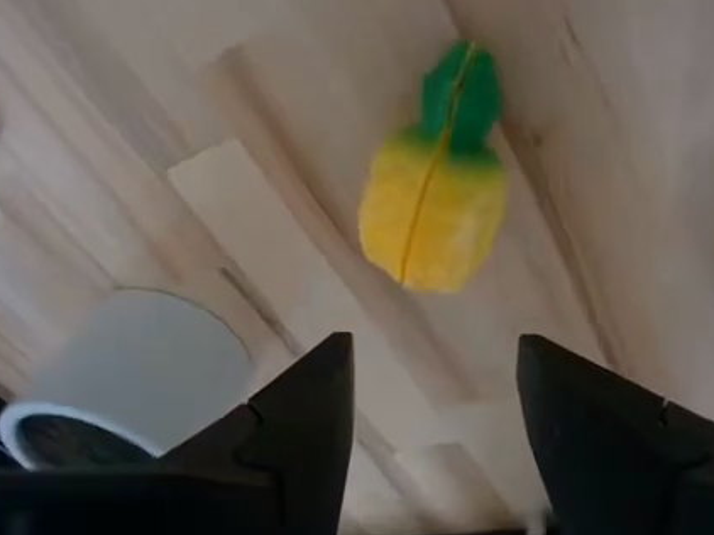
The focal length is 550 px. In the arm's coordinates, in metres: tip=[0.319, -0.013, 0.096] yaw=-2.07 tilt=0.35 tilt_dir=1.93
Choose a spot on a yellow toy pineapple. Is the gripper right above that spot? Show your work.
Yellow toy pineapple: pixel (430, 212)
Going straight down, the gripper lands at: (479, 191)
Gap right in the picture ~ -0.014 m
Gap up in the picture ~ -0.006 m
Picture right, in the arm's axes = (cos(yaw), sin(yaw)) = (cos(-2.07), sin(-2.07)) = (-0.479, -0.878)
Picture up, in the arm's axes = (-sin(yaw), cos(yaw)) = (0.878, -0.479)
Move = gap right * picture right + gap up * picture up = -0.014 * (-0.479, -0.878) + (-0.006) * (0.878, -0.479) = (0.001, 0.015) m
Goal = tip + move = (0.319, -0.013) + (0.001, 0.015) = (0.320, 0.002) m
Length of the move = sqrt(0.001**2 + 0.015**2) = 0.015 m
Lined up (within 0.02 m)? 0.015 < 0.02, so yes
